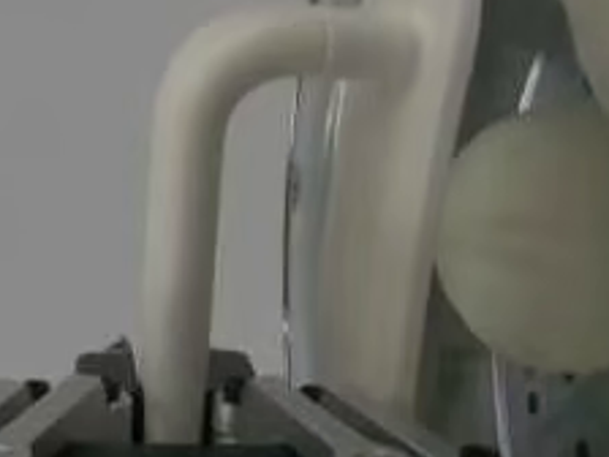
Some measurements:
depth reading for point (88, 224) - 51.4 centimeters
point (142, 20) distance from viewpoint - 48.4 centimeters
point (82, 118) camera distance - 49.4 centimeters
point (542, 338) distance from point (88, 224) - 32.1 centimeters
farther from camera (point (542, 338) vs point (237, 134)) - Point (237, 134)
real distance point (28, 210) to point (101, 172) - 4.9 centimeters
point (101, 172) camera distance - 50.7 centimeters
